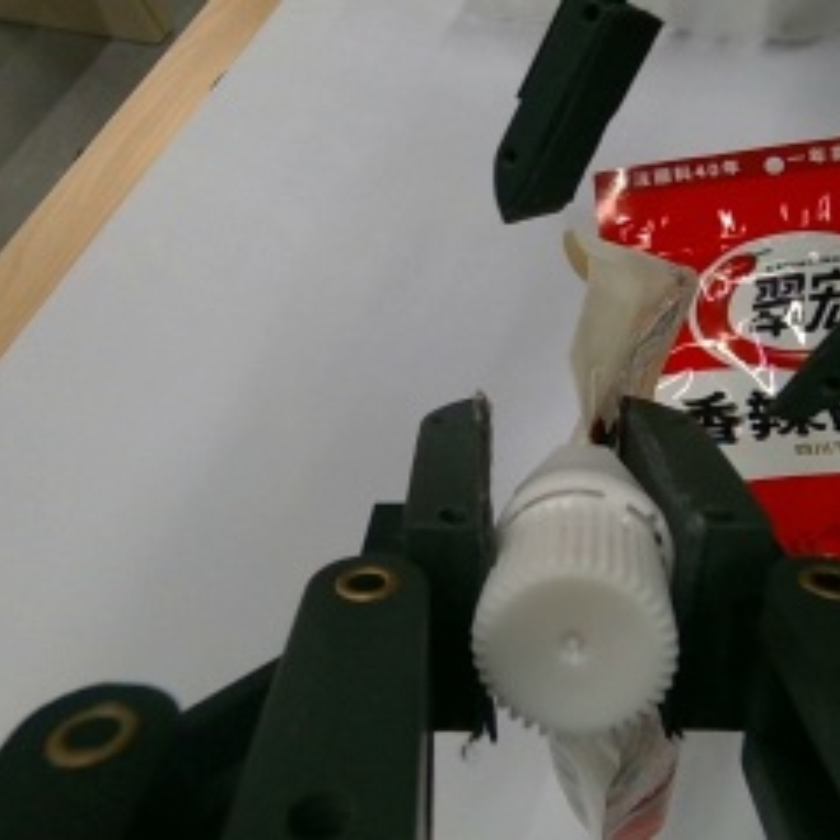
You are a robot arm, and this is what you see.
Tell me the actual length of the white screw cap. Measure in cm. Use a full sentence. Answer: The longest measurement of the white screw cap is around 3.4 cm.
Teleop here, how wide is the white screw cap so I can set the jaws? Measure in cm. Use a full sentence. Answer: The white screw cap measures 1.8 cm across.
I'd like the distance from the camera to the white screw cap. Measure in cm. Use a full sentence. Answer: The depth of the white screw cap is 7.5 cm.
